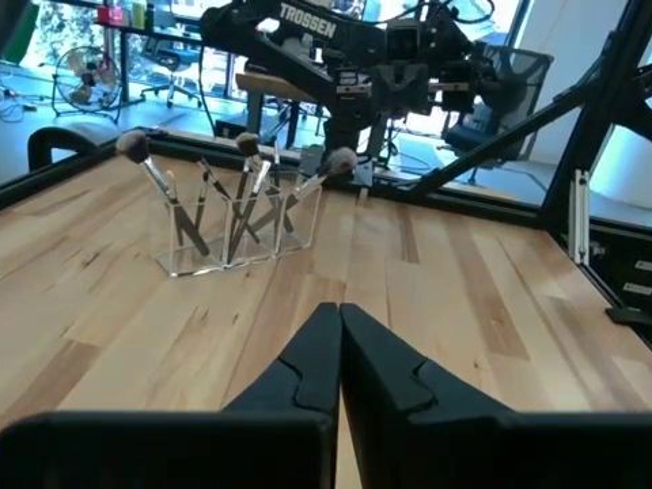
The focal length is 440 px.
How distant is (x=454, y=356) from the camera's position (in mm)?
403

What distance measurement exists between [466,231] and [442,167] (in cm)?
12.5

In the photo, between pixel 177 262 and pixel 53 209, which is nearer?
pixel 177 262

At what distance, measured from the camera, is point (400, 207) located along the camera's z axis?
73.9 cm

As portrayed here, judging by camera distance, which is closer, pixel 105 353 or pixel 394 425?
pixel 394 425

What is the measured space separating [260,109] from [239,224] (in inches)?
63.99

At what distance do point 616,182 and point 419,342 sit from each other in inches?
157.46

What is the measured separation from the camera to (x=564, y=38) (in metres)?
3.547

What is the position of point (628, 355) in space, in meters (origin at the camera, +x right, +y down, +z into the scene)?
(0.303, 0.112, 0.456)

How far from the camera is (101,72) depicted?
12.650ft

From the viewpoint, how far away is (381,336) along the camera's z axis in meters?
0.086

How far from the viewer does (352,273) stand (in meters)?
0.507

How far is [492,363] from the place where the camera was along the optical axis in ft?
1.331

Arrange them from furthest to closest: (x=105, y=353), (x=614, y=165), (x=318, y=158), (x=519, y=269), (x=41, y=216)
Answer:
(x=614, y=165) > (x=318, y=158) > (x=519, y=269) > (x=41, y=216) > (x=105, y=353)

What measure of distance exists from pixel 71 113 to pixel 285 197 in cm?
399.9

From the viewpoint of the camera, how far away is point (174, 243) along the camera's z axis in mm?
447

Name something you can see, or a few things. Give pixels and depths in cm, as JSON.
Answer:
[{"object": "brushes", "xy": [250, 192], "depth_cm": 49.4}]

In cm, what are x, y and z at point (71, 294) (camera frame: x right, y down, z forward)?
(-23.0, 4.5, 38.2)
